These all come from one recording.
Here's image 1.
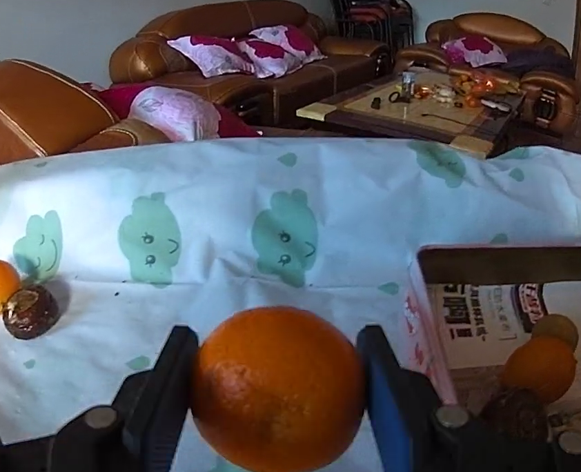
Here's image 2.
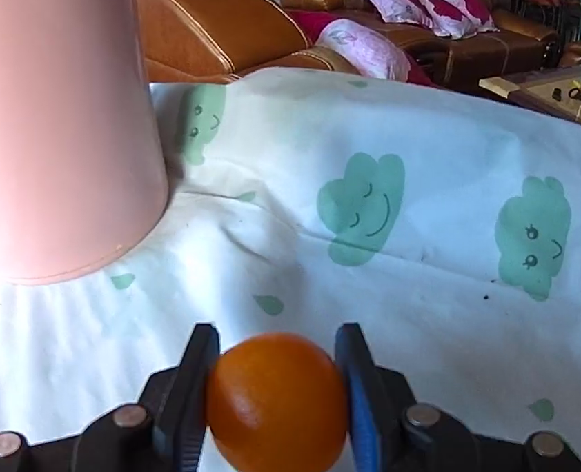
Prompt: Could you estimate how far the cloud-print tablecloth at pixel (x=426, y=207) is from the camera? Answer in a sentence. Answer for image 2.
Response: The scene depth at the cloud-print tablecloth at pixel (x=426, y=207) is 21.5 cm.

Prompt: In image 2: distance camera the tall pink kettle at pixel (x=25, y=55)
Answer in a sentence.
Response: The photo places the tall pink kettle at pixel (x=25, y=55) at a depth of 13.4 cm.

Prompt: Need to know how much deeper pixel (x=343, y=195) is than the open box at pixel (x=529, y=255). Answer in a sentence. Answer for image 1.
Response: Depth-wise, pixel (x=343, y=195) exceeds the open box at pixel (x=529, y=255) by 5.4 cm.

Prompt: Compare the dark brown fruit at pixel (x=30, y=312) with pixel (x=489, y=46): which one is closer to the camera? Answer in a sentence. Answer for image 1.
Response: Of the dark brown fruit at pixel (x=30, y=312) and pixel (x=489, y=46), nearest the camera position is the dark brown fruit at pixel (x=30, y=312).

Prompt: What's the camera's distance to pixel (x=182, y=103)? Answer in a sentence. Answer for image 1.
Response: By my estimate, pixel (x=182, y=103) is 126.3 cm from the camera.

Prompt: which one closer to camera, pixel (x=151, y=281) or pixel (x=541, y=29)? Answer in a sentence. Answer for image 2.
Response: For pixel (x=151, y=281) versus pixel (x=541, y=29), closer to the camera is pixel (x=151, y=281).

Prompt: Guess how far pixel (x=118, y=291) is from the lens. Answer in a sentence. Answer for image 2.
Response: The estimated depth of pixel (x=118, y=291) from the camera is 18.8 cm.

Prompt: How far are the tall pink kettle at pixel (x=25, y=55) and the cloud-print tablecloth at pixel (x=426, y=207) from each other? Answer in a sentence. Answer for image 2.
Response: The estimated distance from the cloud-print tablecloth at pixel (x=426, y=207) to the tall pink kettle at pixel (x=25, y=55) is 20.4 cm.

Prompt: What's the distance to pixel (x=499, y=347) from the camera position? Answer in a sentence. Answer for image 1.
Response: The range from the camera to pixel (x=499, y=347) is 21.4 cm.

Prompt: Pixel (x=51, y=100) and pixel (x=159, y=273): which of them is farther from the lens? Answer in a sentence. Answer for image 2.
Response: For pixel (x=51, y=100) versus pixel (x=159, y=273), the deeper object is pixel (x=159, y=273).

